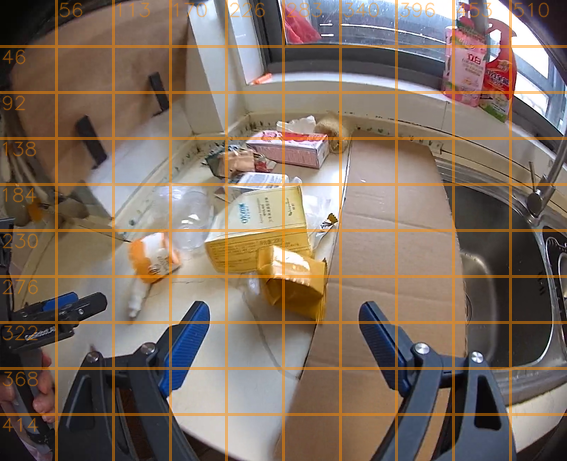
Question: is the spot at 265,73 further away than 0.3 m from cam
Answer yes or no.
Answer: Yes

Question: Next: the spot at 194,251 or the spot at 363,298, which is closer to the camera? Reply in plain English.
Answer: The spot at 363,298 is in front.

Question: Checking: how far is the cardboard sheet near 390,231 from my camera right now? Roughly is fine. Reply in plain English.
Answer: Looks like 0.23 m.

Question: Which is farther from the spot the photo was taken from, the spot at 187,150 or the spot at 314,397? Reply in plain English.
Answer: I think the spot at 187,150.

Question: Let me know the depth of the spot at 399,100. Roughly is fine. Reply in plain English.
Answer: 0.30 m from the camera.

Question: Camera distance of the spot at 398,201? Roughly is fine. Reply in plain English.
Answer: The spot at 398,201 sits about 0.25 m away.

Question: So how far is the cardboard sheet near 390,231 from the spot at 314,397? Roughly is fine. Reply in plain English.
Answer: I get 0.19 m.

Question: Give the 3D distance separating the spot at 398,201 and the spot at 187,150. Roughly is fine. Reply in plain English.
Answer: approx 0.40 m

